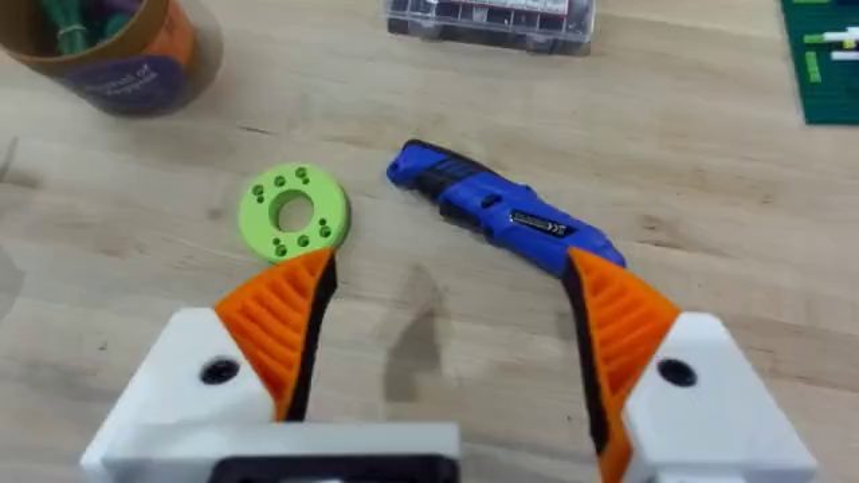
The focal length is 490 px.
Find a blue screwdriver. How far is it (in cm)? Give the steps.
Pixel: (503, 215)
Opposite edges: (492, 243), (524, 186)
Size in the image = √((524 - 492)² + (243 - 186)²) = 65 px
Physical size ≈ 5.3 cm
Depth = focal length × physical size / size in the image = 490 × 5.3 / 65 = 40.0 cm
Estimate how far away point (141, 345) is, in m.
0.418
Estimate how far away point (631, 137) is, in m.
0.431
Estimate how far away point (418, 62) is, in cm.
44.5
